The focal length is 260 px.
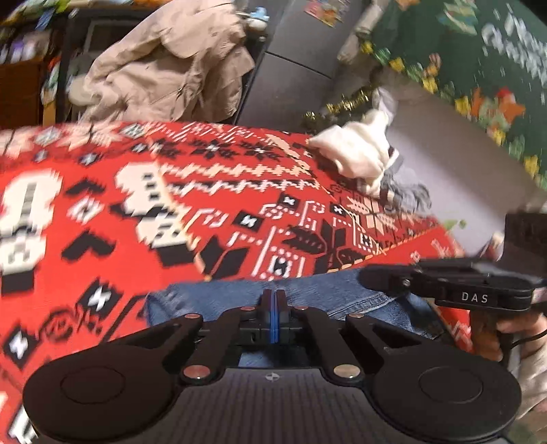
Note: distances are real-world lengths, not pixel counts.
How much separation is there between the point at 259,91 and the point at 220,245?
1.293 m

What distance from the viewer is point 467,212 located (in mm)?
907

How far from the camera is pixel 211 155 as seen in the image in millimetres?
327

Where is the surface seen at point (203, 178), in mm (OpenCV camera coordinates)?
(-81, -70, 282)

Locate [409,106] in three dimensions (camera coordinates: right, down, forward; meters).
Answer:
(0.684, -0.663, 1.021)

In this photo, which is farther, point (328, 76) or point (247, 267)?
point (328, 76)

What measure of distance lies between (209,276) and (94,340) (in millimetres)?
99

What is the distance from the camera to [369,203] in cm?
41.0

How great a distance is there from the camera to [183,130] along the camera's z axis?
0.353 m

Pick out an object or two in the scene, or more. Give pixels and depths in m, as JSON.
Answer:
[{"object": "beige coat", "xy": [171, 68], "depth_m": 0.549}, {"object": "red patterned cloth", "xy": [205, 205], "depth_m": 0.248}]

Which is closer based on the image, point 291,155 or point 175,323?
point 175,323

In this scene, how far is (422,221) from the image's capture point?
46.1 centimetres

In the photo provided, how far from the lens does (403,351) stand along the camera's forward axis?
0.065 metres

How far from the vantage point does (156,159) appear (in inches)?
10.73

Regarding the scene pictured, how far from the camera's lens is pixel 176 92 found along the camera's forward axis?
22.40 inches

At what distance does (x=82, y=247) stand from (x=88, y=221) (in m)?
0.029

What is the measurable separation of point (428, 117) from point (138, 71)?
47.56 inches

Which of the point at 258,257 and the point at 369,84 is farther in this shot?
the point at 369,84
